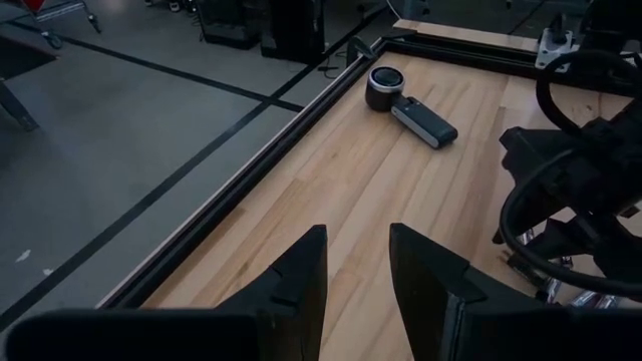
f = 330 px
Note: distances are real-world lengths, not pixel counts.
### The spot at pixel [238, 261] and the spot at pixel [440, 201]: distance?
My estimate is 24.9 cm.

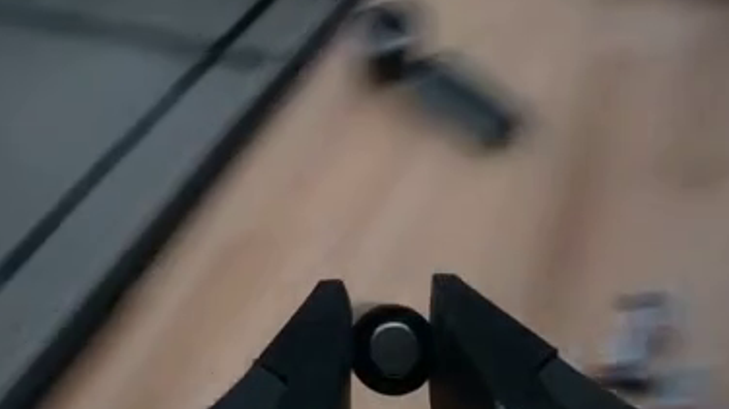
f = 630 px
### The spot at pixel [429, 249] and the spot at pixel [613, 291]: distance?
My estimate is 11.7 cm.

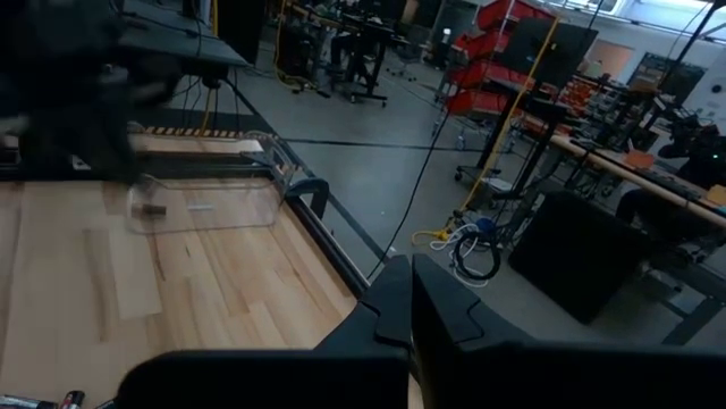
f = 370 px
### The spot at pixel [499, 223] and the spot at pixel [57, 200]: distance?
My estimate is 269.5 cm.

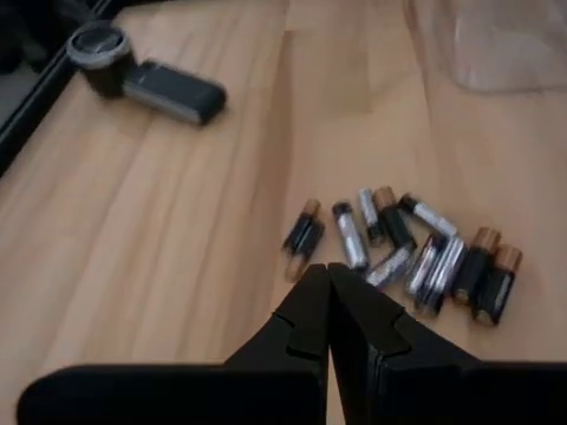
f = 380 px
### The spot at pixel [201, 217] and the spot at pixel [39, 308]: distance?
My estimate is 12.6 cm.

